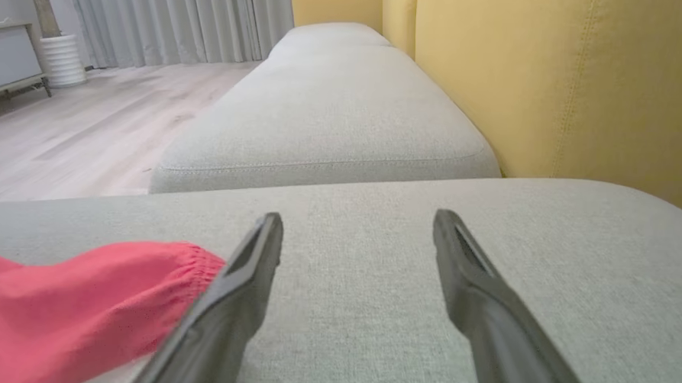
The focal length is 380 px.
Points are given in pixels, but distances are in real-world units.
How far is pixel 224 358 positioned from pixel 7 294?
172 mm

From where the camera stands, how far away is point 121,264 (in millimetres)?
167

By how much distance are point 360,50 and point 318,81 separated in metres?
0.48

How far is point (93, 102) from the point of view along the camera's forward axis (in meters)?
2.40

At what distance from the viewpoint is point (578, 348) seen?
0.20m

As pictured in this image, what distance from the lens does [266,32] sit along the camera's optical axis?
3.45m

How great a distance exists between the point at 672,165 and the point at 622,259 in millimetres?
348

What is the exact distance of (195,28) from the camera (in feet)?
11.30

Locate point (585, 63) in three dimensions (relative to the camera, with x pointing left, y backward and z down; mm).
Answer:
(-303, -453, -159)

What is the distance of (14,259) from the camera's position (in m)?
0.29

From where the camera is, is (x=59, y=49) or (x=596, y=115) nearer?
(x=596, y=115)

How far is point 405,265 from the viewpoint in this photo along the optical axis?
264 mm

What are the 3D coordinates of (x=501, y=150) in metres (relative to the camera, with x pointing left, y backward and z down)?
(-0.272, -0.630, -0.069)

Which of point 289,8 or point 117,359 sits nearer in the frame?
point 117,359

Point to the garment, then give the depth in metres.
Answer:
[17,323], 0.173 metres

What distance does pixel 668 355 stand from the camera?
7.55 inches

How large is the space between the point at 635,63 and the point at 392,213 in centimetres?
36.9

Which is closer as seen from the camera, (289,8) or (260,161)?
(260,161)
